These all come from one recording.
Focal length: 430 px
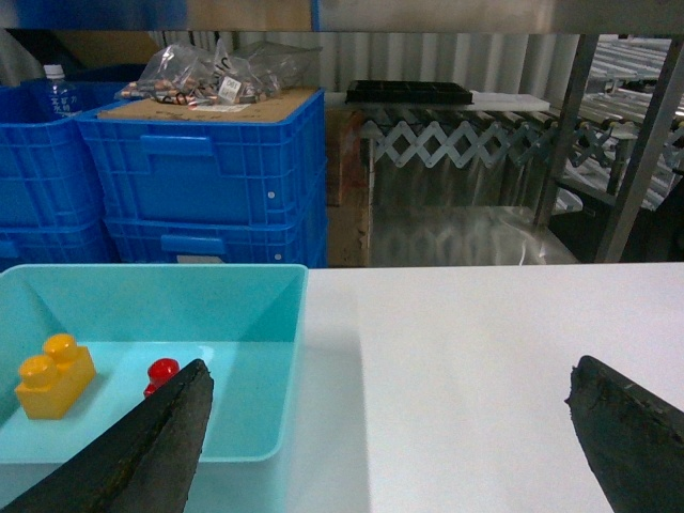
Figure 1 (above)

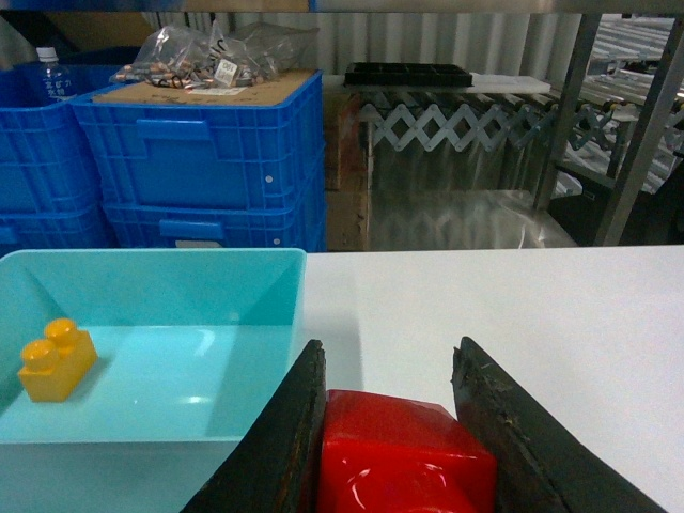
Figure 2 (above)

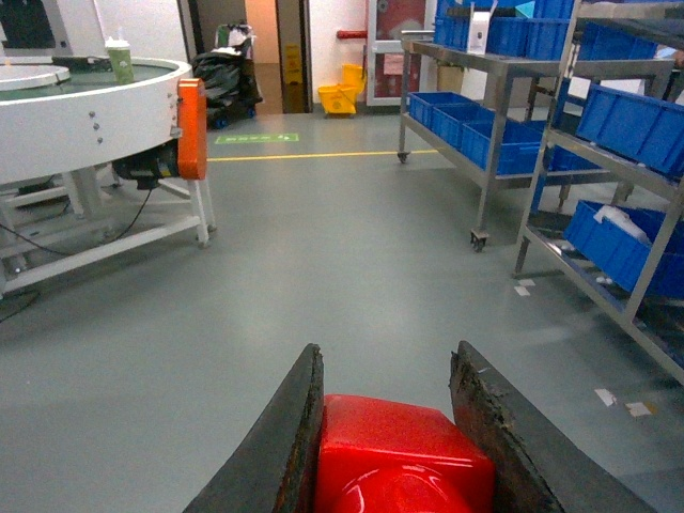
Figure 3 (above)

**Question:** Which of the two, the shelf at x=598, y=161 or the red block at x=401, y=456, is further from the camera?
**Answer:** The shelf

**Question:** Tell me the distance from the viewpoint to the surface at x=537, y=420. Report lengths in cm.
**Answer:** 7.3 centimetres

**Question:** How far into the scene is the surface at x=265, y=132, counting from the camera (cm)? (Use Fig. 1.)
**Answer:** 60.0 centimetres

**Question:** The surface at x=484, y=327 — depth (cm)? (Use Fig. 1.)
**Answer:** 54.1 centimetres

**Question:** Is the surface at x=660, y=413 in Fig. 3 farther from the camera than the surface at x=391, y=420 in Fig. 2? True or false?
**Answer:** True

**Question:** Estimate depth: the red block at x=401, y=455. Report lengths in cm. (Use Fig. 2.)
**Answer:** 7.6 centimetres

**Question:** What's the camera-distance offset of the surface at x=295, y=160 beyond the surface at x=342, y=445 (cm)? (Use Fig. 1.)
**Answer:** 29.4 centimetres

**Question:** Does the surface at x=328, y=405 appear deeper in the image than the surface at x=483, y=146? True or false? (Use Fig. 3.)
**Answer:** False

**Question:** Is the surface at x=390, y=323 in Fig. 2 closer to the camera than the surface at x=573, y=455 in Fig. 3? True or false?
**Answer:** False

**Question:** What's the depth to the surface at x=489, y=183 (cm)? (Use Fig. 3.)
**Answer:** 203.5 centimetres

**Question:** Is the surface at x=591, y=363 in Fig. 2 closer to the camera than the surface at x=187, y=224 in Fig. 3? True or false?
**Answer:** True

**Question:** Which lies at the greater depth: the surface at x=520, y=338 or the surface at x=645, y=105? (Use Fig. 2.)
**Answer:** The surface at x=645, y=105

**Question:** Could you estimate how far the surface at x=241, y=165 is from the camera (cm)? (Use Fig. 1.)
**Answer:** 62.7 centimetres

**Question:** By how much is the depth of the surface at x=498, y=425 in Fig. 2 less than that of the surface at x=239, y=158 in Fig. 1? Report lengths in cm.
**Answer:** 54.8 centimetres

